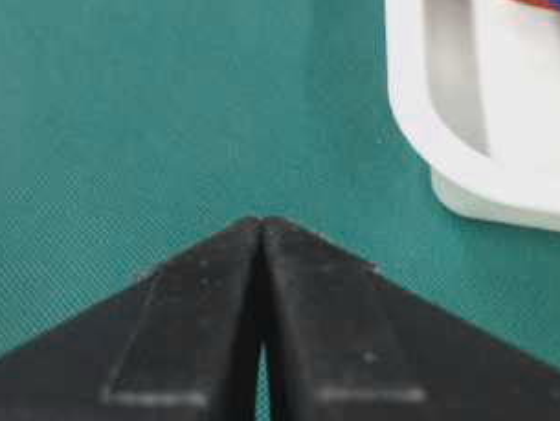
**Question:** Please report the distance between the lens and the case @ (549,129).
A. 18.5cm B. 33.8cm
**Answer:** B

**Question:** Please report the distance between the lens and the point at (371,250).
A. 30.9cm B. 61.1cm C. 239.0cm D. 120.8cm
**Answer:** A

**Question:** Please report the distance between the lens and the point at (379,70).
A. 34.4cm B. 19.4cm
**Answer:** A

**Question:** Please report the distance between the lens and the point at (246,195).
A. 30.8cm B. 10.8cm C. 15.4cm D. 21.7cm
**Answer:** A

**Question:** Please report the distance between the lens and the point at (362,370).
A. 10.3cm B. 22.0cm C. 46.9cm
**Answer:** A

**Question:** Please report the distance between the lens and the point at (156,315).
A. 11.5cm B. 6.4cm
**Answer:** A

